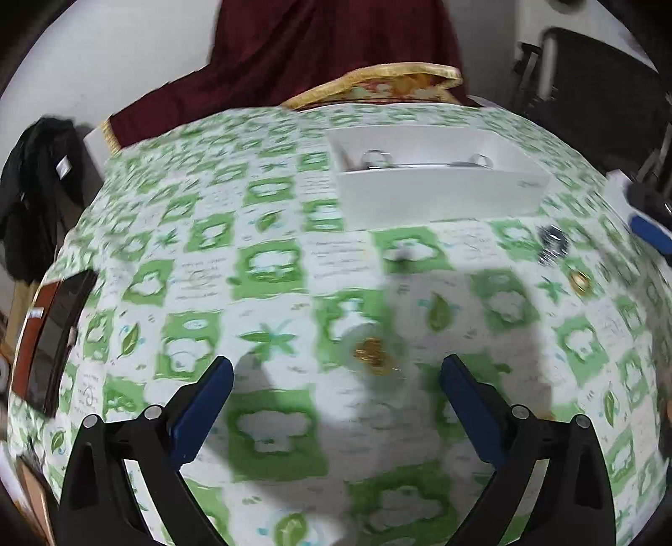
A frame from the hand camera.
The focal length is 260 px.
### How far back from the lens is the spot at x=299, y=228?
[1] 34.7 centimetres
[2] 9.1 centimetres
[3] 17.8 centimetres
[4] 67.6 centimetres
3

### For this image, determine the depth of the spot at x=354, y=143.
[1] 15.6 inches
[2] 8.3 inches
2

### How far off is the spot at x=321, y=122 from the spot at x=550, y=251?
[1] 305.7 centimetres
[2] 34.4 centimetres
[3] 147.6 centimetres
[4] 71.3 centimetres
2

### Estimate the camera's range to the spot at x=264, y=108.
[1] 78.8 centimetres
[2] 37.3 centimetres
2

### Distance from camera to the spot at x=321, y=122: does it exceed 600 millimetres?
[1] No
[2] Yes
1

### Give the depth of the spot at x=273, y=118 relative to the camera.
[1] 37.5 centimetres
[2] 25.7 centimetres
1

